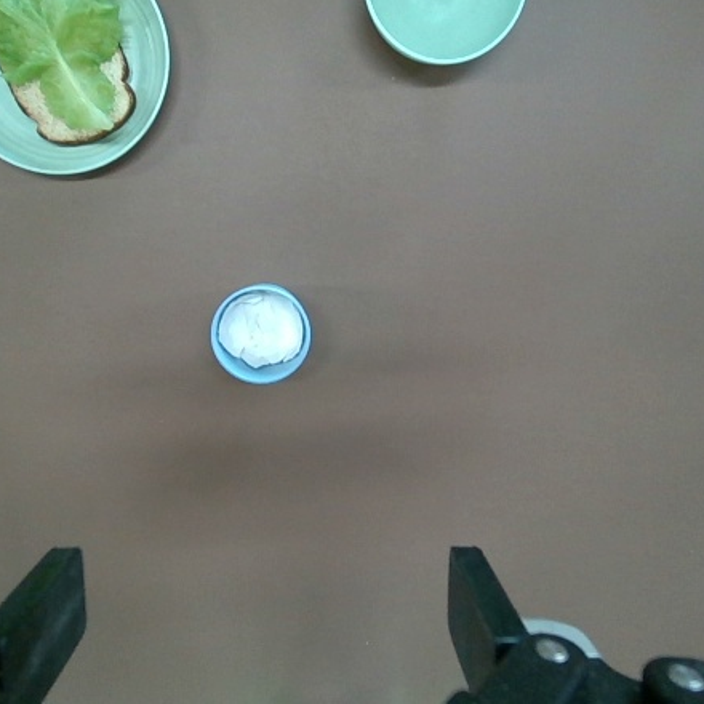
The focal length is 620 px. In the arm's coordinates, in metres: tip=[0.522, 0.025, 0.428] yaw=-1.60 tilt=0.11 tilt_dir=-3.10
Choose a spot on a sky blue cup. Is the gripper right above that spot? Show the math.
Sky blue cup: at (244, 372)
Going straight down, the gripper lands at: (291, 315)
Offset right in the picture ≈ -0.040 m
Offset up in the picture ≈ -0.043 m
Picture right, in the arm's axes = (cos(yaw), sin(yaw)) = (cos(-1.60), sin(-1.60)) = (-0.029, -1.000)
Picture up, in the arm's axes = (-sin(yaw), cos(yaw)) = (1.000, -0.029)
Move = offset right × picture right + offset up × picture up = -0.040 × (-0.029, -1.000) + (-0.043) × (1.000, -0.029) = (-0.042, 0.041) m
New position = tip + move = (0.522, 0.025) + (-0.042, 0.041) = (0.480, 0.066) m
Length of the move = √((-0.042)² + 0.041²) = 0.059 m
Lined up (within 0.02 m)? 0.059 ≥ 0.02, so no
